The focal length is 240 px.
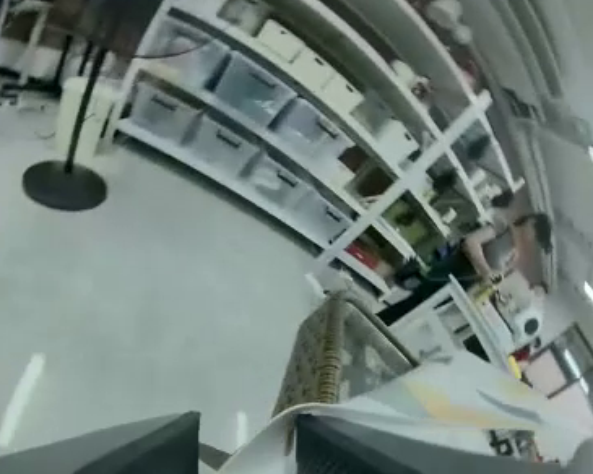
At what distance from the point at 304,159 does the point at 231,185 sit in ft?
1.798

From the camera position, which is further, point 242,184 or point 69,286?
point 242,184

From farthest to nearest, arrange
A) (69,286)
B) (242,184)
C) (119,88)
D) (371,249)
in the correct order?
(371,249) > (242,184) > (119,88) > (69,286)

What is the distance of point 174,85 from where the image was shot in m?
1.388

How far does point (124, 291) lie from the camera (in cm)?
73.6

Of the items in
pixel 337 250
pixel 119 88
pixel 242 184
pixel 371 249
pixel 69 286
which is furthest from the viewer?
pixel 371 249

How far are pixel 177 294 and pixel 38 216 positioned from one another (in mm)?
678

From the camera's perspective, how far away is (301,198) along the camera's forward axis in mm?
1952

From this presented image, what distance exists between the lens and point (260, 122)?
1541 millimetres

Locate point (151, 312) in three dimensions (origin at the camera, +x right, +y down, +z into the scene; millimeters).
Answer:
(-524, 260, 760)

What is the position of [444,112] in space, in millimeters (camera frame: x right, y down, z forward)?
(1457, -1257, 2299)

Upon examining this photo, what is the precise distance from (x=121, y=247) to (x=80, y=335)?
44.4 cm

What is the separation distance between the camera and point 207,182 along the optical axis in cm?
185.3

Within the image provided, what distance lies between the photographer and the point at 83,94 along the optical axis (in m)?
0.717

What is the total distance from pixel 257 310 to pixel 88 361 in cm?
81.3

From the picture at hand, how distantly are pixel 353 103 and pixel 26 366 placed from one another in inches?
81.15

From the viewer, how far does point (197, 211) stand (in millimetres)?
1463

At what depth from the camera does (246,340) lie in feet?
3.245

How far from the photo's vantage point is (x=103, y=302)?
0.644m

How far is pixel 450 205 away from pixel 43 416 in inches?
128.56

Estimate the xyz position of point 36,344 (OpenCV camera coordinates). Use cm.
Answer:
(-70.6, 25.6, 39.4)

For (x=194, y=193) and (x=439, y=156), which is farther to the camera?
(x=439, y=156)

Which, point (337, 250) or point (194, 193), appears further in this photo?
point (337, 250)
